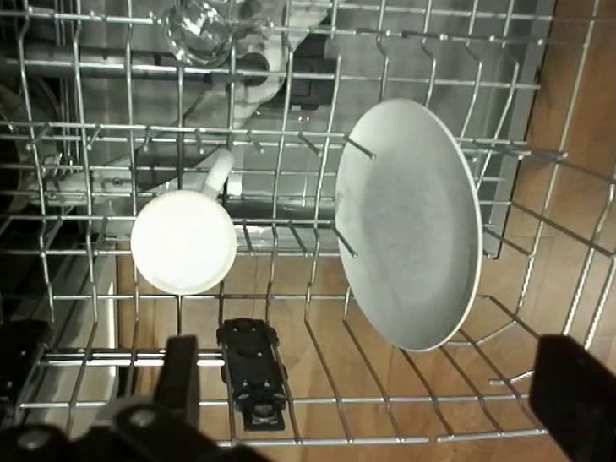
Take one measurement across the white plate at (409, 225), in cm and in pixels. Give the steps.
Real size ≈ 19.6 cm
Opposite edges: (389, 101), (428, 349)
Apparent size = √((428 - 389)² + (349 - 101)²) = 251 px
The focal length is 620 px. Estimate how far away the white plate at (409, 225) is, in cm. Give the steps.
Distance from the camera = focal length · real size / apparent size = 620 · 19.6 / 251 = 48.4 cm
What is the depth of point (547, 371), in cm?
15.4
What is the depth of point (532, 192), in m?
1.243
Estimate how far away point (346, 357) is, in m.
1.361
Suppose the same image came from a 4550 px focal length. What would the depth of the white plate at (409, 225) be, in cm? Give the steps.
Distance from the camera = focal length · real size / apparent size = 4550 · 19.6 / 251 = 355.3 cm
